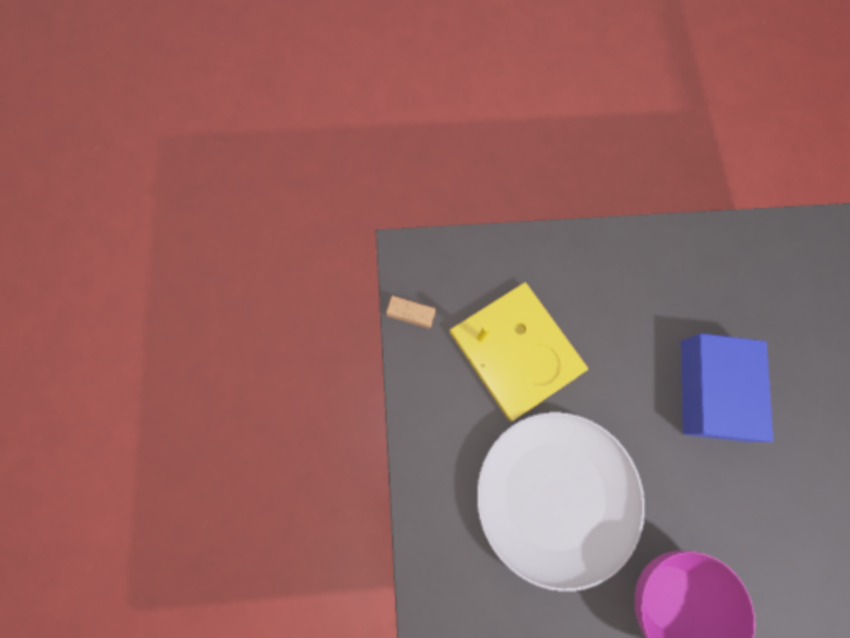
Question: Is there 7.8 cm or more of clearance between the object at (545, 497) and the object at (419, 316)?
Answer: Yes

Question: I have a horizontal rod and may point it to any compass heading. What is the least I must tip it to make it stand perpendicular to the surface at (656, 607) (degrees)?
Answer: Approx. 89°

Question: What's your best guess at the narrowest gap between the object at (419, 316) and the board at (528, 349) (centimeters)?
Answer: Approx. 2.6 cm

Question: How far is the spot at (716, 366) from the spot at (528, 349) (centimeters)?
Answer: Approx. 22.2 cm

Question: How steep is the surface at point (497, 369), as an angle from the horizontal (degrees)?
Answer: Approx. 0°

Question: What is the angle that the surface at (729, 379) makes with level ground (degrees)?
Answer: Approx. 0°

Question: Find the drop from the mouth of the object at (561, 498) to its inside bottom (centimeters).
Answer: Approx. 2.3 cm

